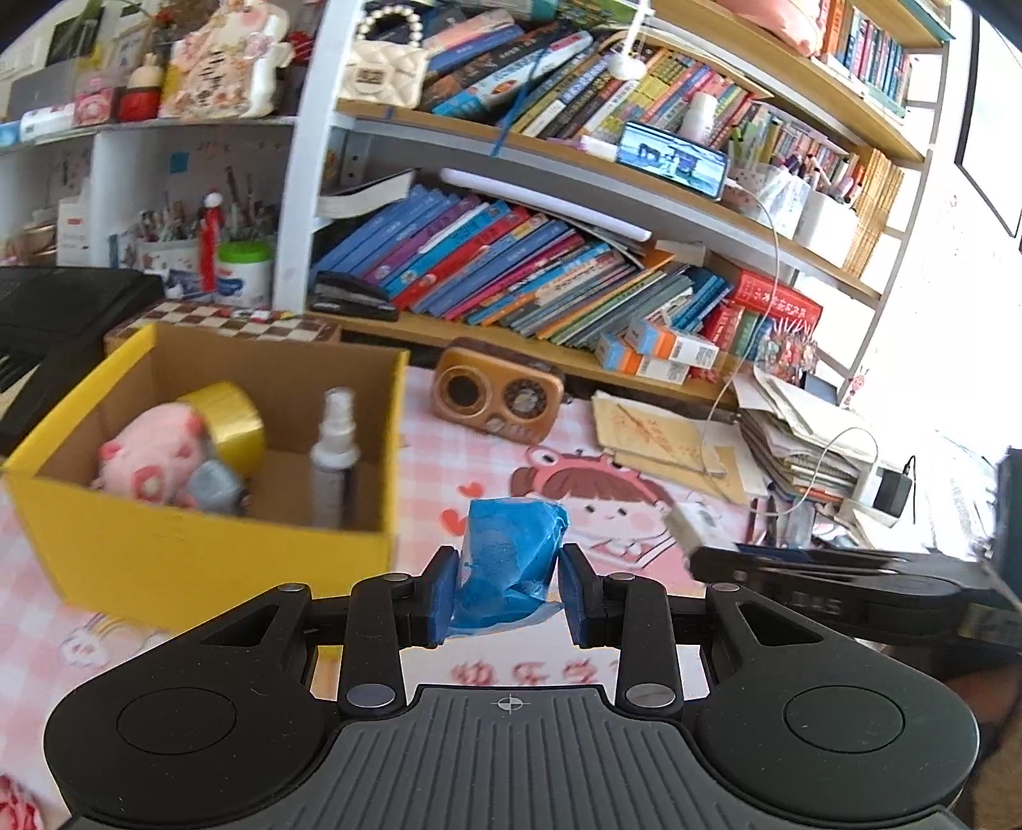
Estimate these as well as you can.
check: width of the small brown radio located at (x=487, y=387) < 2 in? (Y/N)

N

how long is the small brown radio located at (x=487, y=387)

In the real world, the longest dimension of the small brown radio located at (x=487, y=387) is about 5.4 in.

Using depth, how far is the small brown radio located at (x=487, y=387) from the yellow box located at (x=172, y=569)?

The small brown radio located at (x=487, y=387) and the yellow box located at (x=172, y=569) sit about 14.2 in from each other.

